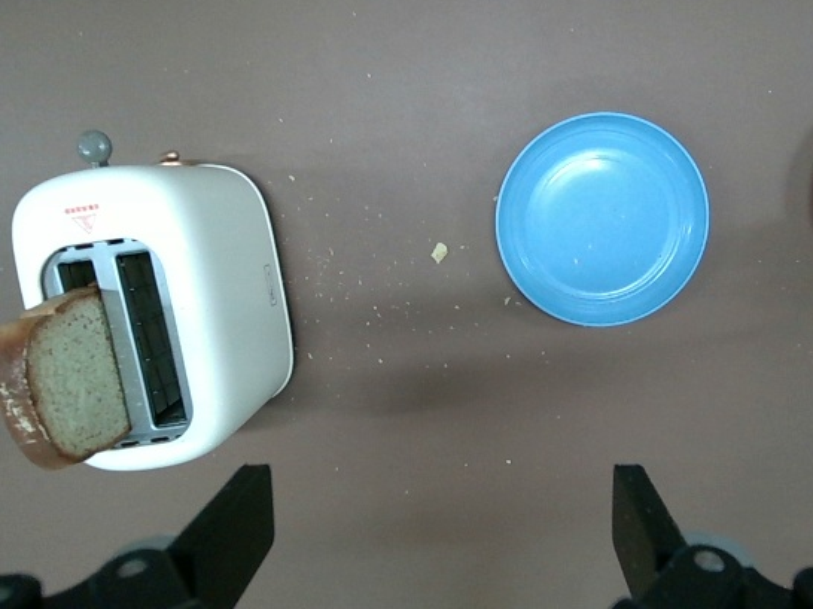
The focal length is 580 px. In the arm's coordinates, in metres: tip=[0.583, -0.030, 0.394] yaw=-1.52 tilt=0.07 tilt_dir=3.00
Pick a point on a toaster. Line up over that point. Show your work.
Toaster: at (222, 282)
Going straight down, the gripper lands at: (476, 258)
Gap right in the picture ≈ -0.187 m
Gap up in the picture ≈ 0.007 m (measured parallel to the ground, though from here the point appears below the landing spot)
Picture right, in the arm's axes = (cos(yaw), sin(yaw)) = (cos(-1.52), sin(-1.52)) = (0.051, -0.999)
Picture up, in the arm's axes = (-sin(yaw), cos(yaw)) = (0.999, 0.051)
Move = gap right × picture right + gap up × picture up = -0.187 × (0.051, -0.999) + 0.007 × (0.999, 0.051) = (-0.003, 0.187) m
New position = tip + move = (0.583, -0.030) + (-0.003, 0.187) = (0.580, 0.157) m
Length of the move = √((-0.003)² + 0.187²) = 0.187 m
Lined up before moving (within 0.02 m)? 0.187 ≥ 0.02, so no
